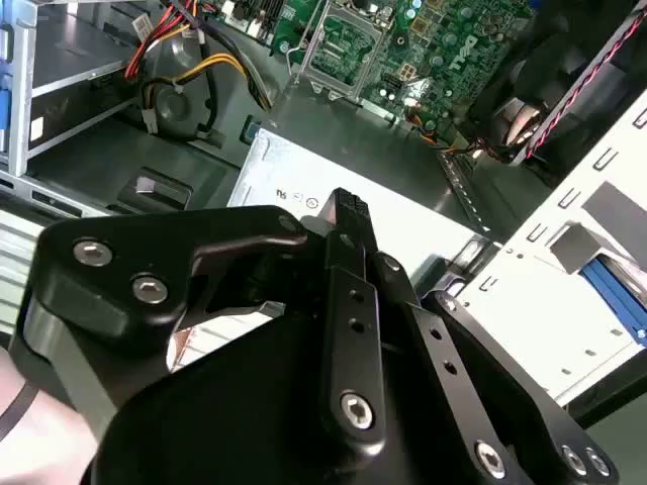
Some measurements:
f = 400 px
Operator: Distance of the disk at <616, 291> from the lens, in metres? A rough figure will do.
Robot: 0.33
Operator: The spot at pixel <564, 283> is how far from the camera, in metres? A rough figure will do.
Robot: 0.43
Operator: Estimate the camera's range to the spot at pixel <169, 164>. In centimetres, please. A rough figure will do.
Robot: 32
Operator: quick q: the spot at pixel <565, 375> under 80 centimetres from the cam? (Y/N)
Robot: Y
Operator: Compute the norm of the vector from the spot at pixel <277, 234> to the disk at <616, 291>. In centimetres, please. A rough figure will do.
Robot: 34
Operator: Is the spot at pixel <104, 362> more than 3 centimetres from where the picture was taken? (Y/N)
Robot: Y
